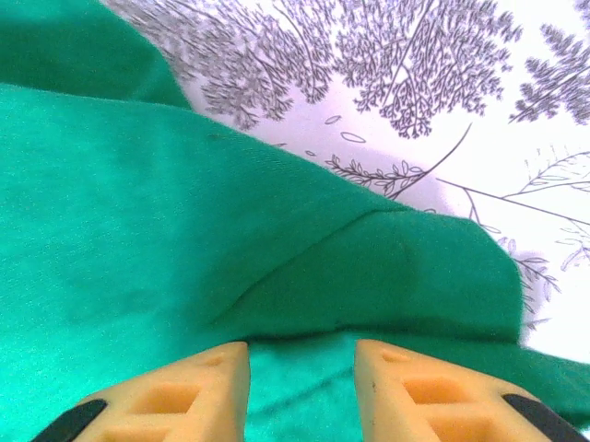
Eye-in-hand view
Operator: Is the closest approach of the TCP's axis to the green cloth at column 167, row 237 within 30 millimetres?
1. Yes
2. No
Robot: 2
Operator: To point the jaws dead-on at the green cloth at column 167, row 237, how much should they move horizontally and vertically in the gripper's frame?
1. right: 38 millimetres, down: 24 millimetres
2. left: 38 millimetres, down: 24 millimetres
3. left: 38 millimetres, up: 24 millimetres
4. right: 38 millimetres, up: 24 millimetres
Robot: 3
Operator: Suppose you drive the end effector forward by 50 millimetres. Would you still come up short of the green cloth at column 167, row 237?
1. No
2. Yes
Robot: 1
